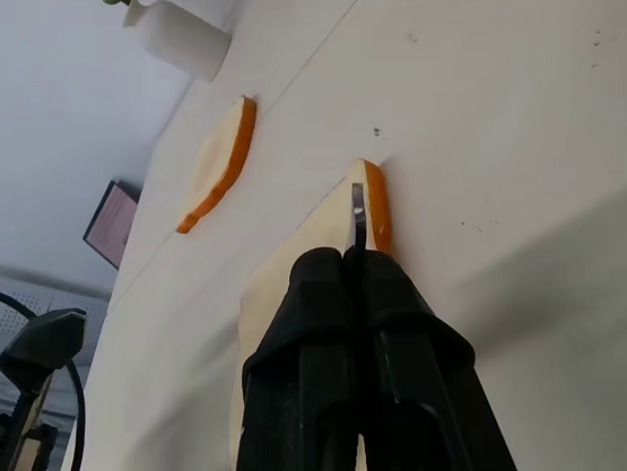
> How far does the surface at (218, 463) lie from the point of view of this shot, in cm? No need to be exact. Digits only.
23
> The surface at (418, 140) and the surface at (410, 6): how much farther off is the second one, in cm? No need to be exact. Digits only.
4
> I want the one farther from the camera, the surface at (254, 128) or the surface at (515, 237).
surface at (254, 128)
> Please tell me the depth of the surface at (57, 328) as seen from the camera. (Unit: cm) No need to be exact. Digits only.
22
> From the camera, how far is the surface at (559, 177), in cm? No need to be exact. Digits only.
12
